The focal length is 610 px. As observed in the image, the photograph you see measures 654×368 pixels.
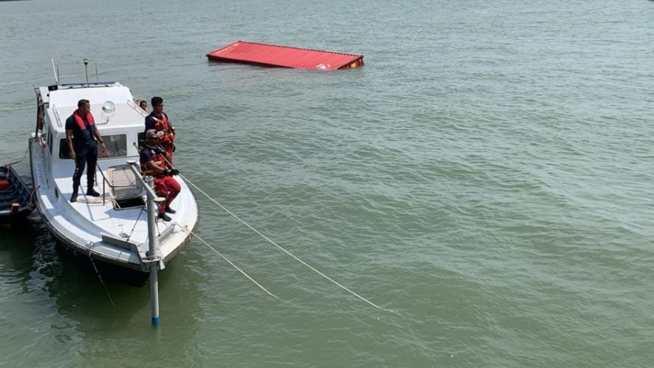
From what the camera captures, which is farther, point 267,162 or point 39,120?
point 267,162

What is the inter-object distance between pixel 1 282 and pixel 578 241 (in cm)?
1365

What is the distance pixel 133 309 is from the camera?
12648 mm

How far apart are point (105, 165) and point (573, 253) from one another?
11544 mm

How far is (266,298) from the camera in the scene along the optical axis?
13.2 m

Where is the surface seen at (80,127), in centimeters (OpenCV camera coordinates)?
(-550, -127, 1367)

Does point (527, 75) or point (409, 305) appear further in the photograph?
point (527, 75)

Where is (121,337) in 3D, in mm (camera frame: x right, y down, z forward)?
(-3949, 2944, 11861)

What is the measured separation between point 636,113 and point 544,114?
385cm

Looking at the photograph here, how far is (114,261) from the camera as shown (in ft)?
39.2

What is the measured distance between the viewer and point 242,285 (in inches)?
542

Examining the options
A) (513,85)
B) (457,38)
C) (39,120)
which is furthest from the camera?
(457,38)

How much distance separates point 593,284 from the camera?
13422mm

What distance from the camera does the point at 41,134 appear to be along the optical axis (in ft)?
60.0

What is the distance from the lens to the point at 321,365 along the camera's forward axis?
36.4 feet

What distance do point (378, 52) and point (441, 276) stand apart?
3723 cm

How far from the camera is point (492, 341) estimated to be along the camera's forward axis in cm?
1170

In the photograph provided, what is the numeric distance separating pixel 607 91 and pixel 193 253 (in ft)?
80.0

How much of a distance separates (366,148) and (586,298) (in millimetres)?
11502

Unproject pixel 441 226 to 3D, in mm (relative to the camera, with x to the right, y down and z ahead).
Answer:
(3031, 1121, 16298)

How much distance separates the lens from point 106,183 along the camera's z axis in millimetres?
14467

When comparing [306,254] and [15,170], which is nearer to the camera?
[306,254]

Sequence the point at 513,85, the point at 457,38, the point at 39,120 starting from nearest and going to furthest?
1. the point at 39,120
2. the point at 513,85
3. the point at 457,38
